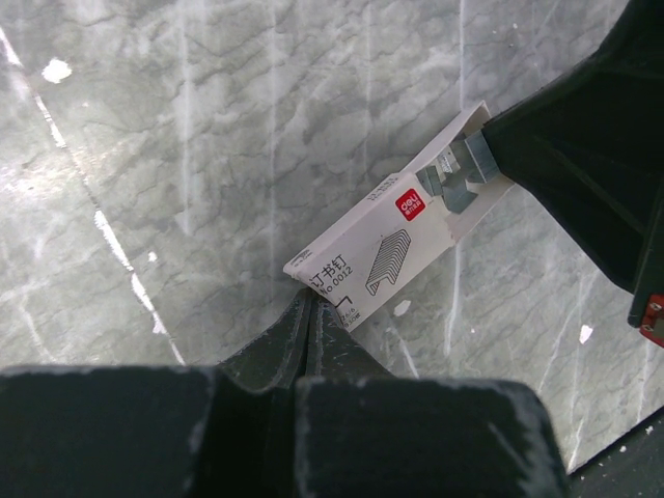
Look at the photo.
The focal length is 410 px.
The actual distance between the surface at (x=105, y=160) and the surface at (x=355, y=218) is close to eight centimetres.
Straight-line distance, the surface at (x=117, y=268) to the surface at (x=614, y=279): fifteen centimetres.
Measured from the camera, the closer of the surface at (x=614, y=279) and the surface at (x=308, y=58) is the surface at (x=614, y=279).
The distance from the surface at (x=308, y=58) to the surface at (x=100, y=332) is twelve centimetres.
The camera sees the surface at (x=117, y=268) at a depth of thirteen centimetres.
The surface at (x=100, y=332) has a depth from the camera of thirteen centimetres.
Seen from the camera, the surface at (x=105, y=160) lies at a depth of thirteen centimetres.
The surface at (x=129, y=18) has a depth from the camera of twelve centimetres.
